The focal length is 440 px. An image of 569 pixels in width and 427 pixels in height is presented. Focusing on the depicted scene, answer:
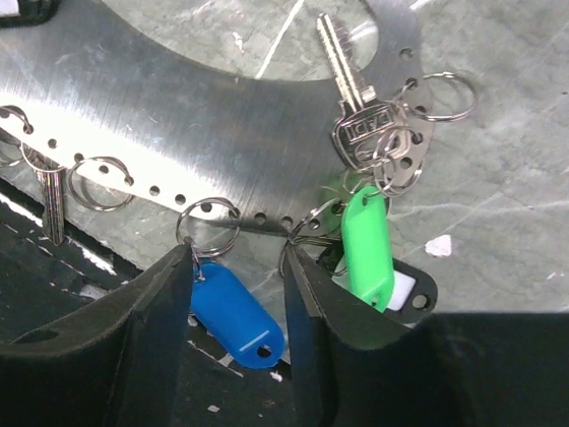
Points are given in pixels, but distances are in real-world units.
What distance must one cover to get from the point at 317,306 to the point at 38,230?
121 mm

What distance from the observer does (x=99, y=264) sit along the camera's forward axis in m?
0.163

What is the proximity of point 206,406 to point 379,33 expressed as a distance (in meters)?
0.155

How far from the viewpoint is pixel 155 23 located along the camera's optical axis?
5.63 inches

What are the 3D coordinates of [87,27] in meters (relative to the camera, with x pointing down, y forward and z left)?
(-0.063, 0.142, 0.066)

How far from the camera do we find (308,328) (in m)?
0.085

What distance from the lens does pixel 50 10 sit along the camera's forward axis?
0.139m

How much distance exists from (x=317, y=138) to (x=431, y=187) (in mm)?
44

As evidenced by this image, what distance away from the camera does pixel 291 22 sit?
0.474 ft

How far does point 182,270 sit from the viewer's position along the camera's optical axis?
0.128m

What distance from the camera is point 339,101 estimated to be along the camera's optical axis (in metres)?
0.152

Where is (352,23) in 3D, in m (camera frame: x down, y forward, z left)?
(-0.063, 0.145, -0.022)

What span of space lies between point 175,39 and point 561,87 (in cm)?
13.2

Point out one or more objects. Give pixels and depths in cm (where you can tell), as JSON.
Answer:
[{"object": "green tag", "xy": [367, 243], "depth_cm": 14.6}, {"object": "blue plastic key tag", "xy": [236, 315], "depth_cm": 16.0}, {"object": "keyring", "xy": [105, 208]}]

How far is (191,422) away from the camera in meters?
0.181
